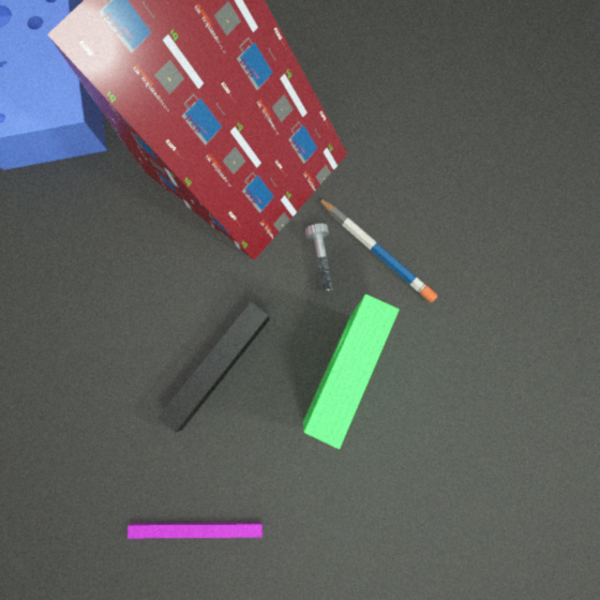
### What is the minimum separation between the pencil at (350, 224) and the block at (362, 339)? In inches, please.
2 inches.

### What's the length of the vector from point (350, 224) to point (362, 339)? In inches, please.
5 inches.

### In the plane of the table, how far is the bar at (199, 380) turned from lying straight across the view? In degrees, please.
52°.

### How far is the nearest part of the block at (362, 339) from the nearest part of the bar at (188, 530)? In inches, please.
3 inches.

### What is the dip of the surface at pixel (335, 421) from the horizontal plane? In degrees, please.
0°.

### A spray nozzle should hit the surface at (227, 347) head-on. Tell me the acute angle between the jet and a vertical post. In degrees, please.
0°.

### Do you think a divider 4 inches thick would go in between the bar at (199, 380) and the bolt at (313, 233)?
No.

